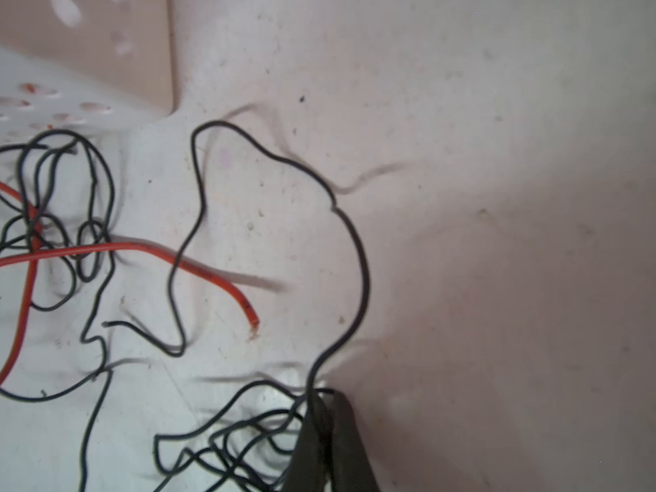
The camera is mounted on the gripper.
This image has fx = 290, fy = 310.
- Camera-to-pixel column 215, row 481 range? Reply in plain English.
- The camera is 4.6 inches from pixel column 215, row 481.
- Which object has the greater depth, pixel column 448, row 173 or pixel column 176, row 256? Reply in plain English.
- Pixel column 176, row 256 is further.
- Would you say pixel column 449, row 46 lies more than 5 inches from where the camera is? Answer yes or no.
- No.
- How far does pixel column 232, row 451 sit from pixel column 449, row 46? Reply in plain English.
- approx 5.9 inches
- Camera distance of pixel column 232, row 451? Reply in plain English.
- Approximately 4.5 inches.
